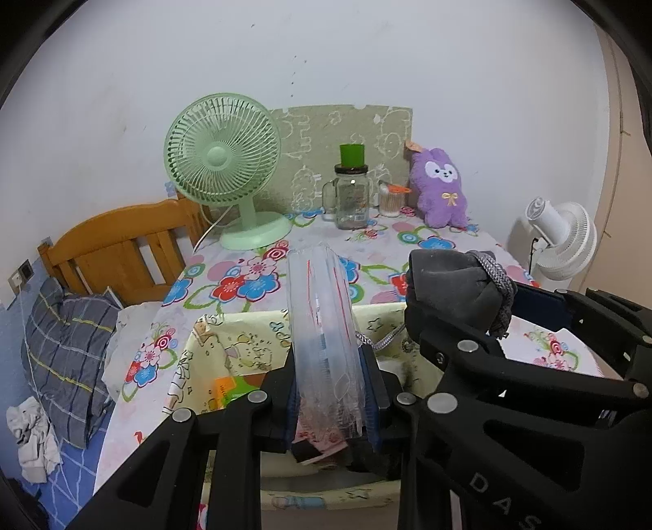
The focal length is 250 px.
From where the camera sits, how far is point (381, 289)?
1.257ft

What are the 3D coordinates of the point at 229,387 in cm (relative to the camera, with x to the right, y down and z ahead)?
(-8.6, 8.8, 19.3)

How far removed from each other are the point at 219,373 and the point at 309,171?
0.543m

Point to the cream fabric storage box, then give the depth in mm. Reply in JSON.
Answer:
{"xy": [229, 345], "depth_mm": 228}

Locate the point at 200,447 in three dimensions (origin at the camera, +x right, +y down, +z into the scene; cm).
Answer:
(-3.9, 5.0, 5.8)

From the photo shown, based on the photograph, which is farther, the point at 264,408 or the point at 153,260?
the point at 153,260

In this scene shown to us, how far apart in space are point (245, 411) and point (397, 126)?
0.680m

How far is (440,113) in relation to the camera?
50.9cm

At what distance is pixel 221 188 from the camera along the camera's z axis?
1.288 ft

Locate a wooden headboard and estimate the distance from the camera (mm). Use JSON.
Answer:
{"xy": [119, 244], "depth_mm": 608}

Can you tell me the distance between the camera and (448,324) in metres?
0.088

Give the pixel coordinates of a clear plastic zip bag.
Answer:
(321,326)

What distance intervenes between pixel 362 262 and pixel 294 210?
312 mm

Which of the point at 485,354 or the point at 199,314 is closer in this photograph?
the point at 485,354

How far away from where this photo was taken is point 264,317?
0.689 feet

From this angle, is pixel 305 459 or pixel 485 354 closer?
pixel 485 354

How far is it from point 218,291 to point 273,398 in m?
0.370

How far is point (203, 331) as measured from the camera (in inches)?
8.12

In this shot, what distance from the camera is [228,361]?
0.237 metres

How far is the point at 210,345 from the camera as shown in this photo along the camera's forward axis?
21.0 centimetres
